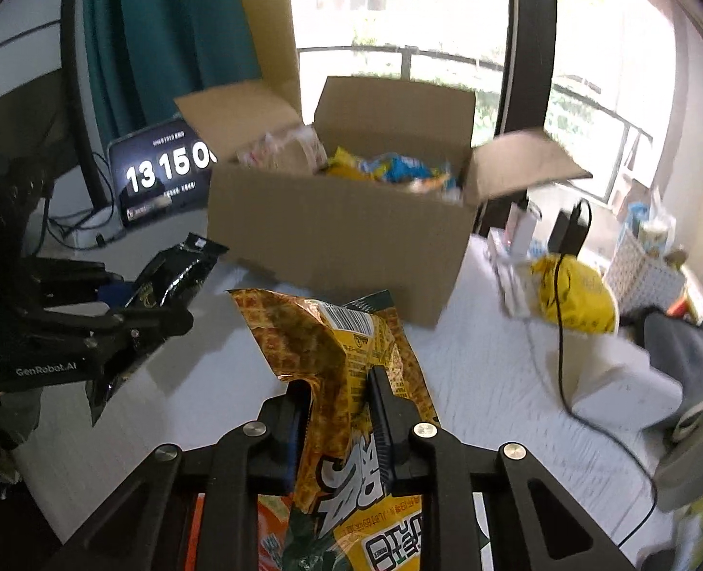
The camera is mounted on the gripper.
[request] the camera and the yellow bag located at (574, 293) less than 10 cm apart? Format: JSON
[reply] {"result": false}
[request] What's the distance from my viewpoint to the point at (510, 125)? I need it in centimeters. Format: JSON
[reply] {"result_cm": 36.6}
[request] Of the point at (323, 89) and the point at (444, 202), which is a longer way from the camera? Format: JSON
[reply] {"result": "point at (323, 89)"}
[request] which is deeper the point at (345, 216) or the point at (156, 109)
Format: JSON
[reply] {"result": "point at (156, 109)"}
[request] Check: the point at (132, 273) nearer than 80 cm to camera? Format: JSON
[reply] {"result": true}
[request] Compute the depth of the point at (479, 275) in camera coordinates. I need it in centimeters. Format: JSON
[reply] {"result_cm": 36.1}
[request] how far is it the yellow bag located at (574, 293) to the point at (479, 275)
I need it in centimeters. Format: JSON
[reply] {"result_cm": 13.8}
